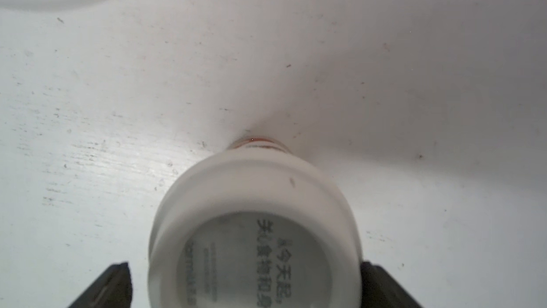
Query: How much lateral travel brings the tool tip in line with the lone yogurt cup at column 254, row 257?
Result: Right 4 millimeters
Query: Up-down offset from the TCP line to the lone yogurt cup at column 254, row 257, per the wrist camera?
Result: Up 14 millimeters
Query: distance from camera to the lone yogurt cup at column 254, row 257?
Result: 86 millimeters
